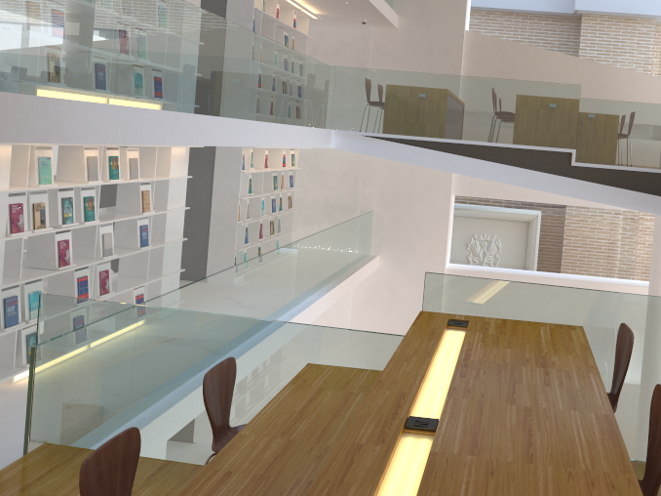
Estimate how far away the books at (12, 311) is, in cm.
607.8
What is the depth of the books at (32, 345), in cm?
640.2
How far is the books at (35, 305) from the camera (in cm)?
638.5
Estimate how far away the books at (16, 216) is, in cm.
605.4
